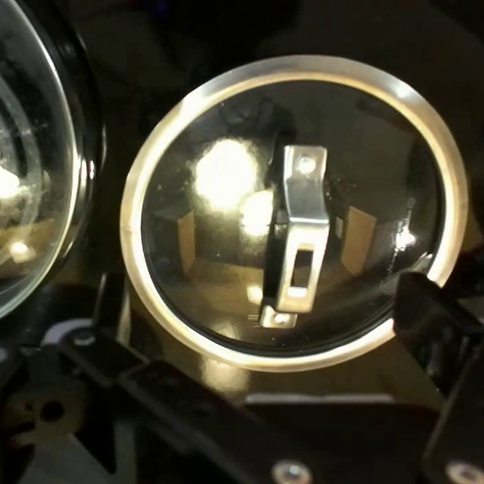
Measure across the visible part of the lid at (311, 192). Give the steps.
Physical size: about 17.3 cm
Endpoints: (174, 334), (411, 89)
Size in pixels = sqrt((411 - 174)^2 + (334 - 89)^2) = 341 px
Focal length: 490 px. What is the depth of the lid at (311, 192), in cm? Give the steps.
Distance = focal length * physical size / size in pixels = 490 * 17.3 / 341 = 24.9 cm
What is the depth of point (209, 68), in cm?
24.6
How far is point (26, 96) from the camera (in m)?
0.231
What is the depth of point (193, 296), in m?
0.284
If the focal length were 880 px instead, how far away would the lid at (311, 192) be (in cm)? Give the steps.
Distance = focal length * physical size / size in pixels = 880 * 17.3 / 341 = 44.6 cm
